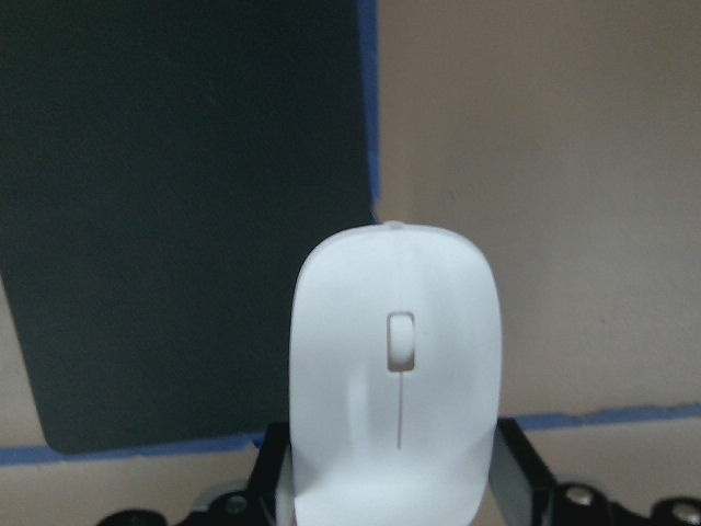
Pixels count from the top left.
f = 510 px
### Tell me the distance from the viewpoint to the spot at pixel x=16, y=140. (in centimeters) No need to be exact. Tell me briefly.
Roughly 21 centimeters from the viewpoint.

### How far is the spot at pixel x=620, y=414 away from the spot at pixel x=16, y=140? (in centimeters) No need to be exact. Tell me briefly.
Roughly 33 centimeters in a straight line.

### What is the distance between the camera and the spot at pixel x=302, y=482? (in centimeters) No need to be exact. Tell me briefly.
That's 14 centimeters.

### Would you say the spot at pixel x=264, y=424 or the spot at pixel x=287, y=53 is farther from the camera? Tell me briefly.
The spot at pixel x=264, y=424 lies farther out.

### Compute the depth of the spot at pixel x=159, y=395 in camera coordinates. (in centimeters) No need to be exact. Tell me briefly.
Its depth is about 25 centimeters.

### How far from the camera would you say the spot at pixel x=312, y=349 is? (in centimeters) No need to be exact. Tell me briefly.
14 centimeters from the camera.

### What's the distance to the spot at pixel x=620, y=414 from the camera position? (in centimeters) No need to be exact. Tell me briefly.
The spot at pixel x=620, y=414 sits about 29 centimeters away.

